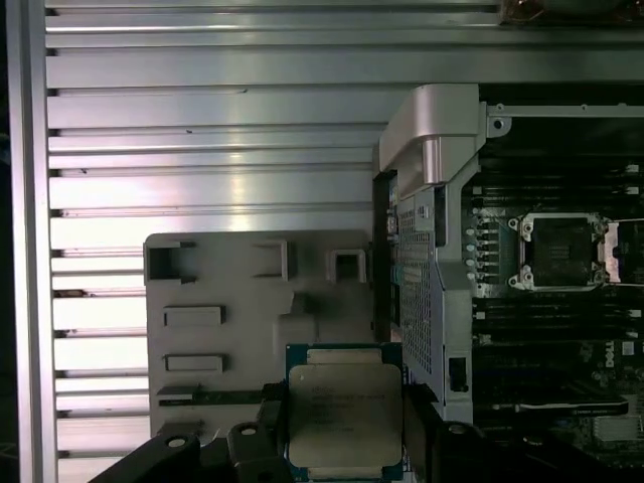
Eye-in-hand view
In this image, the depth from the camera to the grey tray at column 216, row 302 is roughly 39 cm.
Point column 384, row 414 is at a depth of 14 cm.
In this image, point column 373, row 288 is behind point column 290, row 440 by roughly 24 cm.
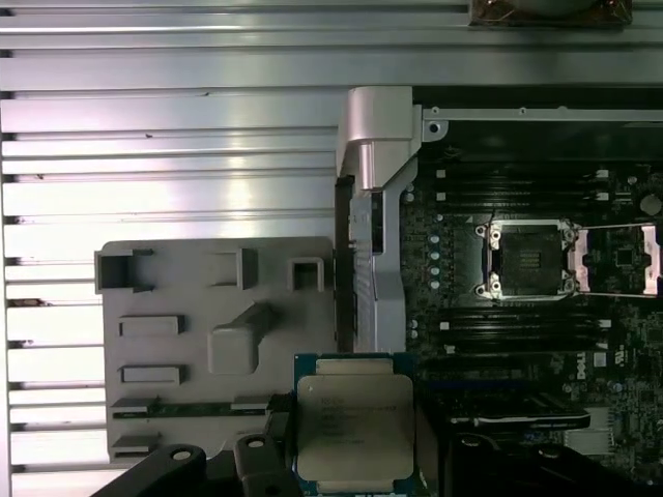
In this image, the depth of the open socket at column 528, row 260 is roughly 38 cm.
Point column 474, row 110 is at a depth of 23 cm.
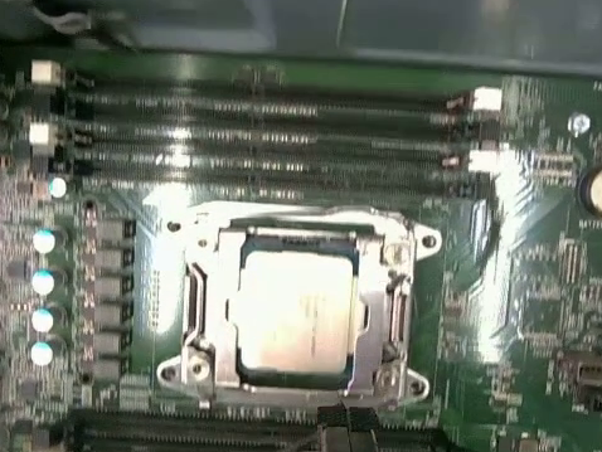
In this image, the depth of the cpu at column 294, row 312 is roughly 18 cm.
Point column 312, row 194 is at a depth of 18 cm.
